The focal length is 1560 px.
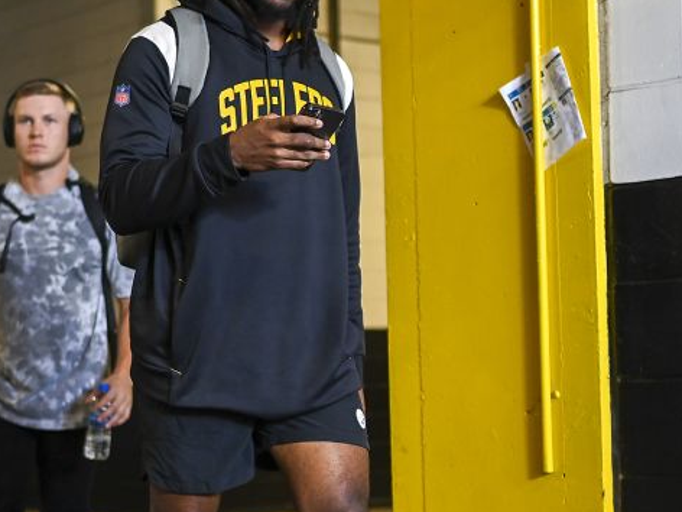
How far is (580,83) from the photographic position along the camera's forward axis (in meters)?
3.12

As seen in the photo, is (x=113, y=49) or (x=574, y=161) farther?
(x=113, y=49)

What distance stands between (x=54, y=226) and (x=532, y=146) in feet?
4.46

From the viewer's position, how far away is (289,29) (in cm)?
284

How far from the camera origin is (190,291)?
267cm

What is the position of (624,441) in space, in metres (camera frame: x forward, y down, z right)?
(3.08, 0.37, 0.56)

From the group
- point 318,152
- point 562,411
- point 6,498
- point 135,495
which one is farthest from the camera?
point 135,495

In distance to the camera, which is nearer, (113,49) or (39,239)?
(39,239)

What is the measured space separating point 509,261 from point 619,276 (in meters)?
0.23

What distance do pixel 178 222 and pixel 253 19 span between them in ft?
1.31

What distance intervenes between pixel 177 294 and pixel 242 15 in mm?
509

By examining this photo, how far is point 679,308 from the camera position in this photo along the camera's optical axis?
9.91ft

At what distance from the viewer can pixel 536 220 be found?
312 cm

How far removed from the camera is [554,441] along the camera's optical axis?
309 cm

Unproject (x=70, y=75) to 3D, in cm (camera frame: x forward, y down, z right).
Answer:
(958, -110, -166)

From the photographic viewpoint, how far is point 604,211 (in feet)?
10.3

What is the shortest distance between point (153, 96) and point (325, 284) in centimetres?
44

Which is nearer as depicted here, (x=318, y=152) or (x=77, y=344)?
(x=318, y=152)

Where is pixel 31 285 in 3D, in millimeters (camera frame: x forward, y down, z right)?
(3893, 74, -777)

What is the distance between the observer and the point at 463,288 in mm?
3268

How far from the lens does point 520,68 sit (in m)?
3.19

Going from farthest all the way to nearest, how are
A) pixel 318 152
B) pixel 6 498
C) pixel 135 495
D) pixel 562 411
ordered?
pixel 135 495
pixel 6 498
pixel 562 411
pixel 318 152

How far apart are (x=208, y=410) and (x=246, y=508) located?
652cm
